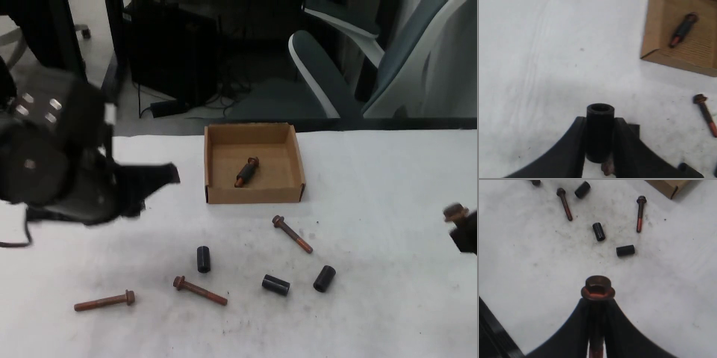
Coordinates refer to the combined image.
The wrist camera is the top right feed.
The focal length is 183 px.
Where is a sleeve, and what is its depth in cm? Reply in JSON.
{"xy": [600, 113], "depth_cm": 10.3}
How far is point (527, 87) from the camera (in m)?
0.225
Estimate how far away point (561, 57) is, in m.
0.244
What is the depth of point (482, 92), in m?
0.210
